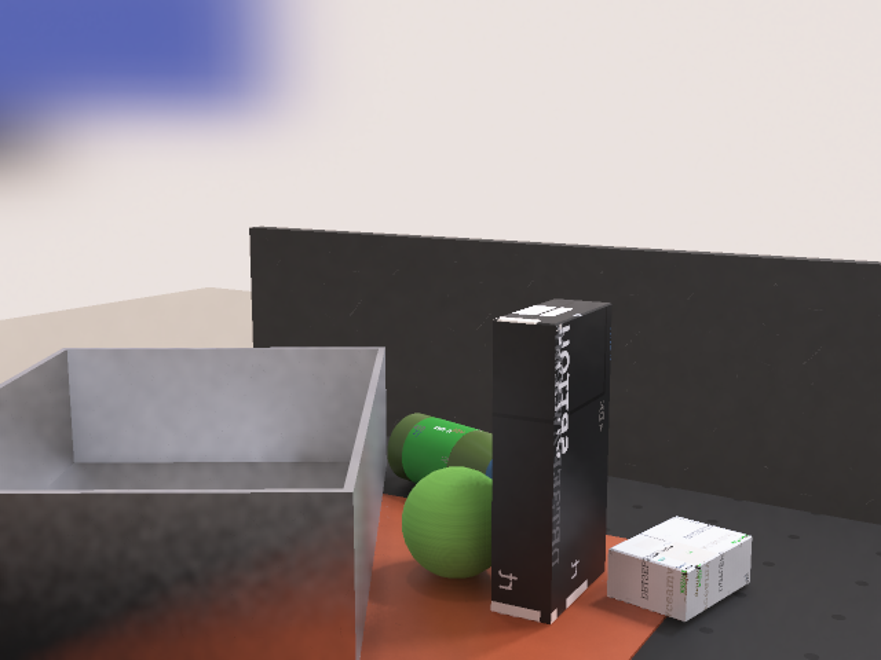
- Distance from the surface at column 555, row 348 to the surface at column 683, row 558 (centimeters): 12.5
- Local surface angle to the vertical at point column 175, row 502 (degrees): 0
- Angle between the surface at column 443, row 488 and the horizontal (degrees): 35
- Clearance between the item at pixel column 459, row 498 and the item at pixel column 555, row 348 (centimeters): 0.8
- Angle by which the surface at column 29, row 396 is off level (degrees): 90
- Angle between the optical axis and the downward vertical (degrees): 80
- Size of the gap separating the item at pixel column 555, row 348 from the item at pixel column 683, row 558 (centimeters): 1.2
